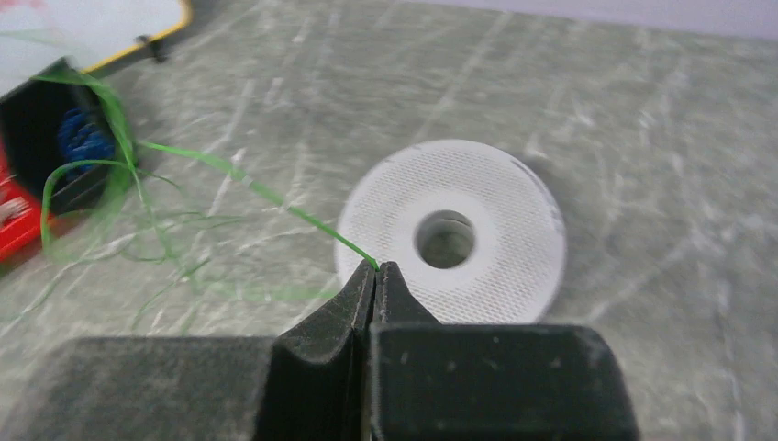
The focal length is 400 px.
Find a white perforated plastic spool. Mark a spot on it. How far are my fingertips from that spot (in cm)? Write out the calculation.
Where the fingertips would meet: at (380, 269), depth: about 14.9 cm
White perforated plastic spool: at (450, 175), depth: about 37.2 cm
Forward = object depth - fingertip depth = 37.2 - 14.9 = 22.3 cm
Right of the fingertips: about 5.6 cm
Down from the fingertips: about -5.9 cm
Distance = sqrt(forward^2 + right^2 + down^2) = sqrt(22.3^2 + 5.6^2 + (-5.9)^2) = 23.7 cm
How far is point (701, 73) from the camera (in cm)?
43.2
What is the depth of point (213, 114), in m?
0.544
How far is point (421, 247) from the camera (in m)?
0.387
